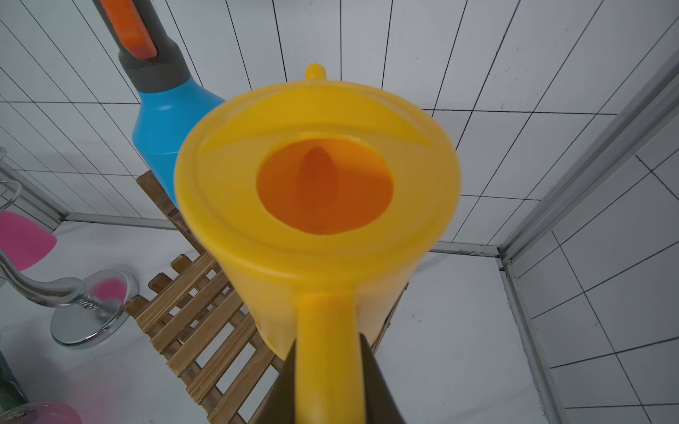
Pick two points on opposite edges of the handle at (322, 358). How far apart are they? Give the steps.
Real size ~ 1.6 cm
Edges: (295, 358), (361, 358)
Size in the image = 361 - 295 = 66 px
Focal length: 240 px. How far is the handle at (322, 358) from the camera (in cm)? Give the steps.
Distance = focal length * real size / size in the image = 240 * 1.6 / 66 = 5.8 cm
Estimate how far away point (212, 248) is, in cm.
6.1
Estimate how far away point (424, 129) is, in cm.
9.1
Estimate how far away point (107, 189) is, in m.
0.582
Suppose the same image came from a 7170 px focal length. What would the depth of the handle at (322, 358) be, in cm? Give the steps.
Distance = focal length * real size / size in the image = 7170 * 1.6 / 66 = 173.8 cm
